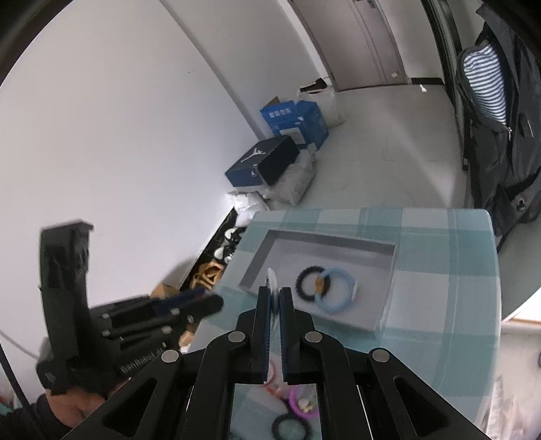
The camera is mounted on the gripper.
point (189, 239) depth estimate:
1.04 m
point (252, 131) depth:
1.29 m
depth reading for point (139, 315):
0.16 m
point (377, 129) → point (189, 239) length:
1.33 m
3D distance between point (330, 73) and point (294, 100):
0.89 m
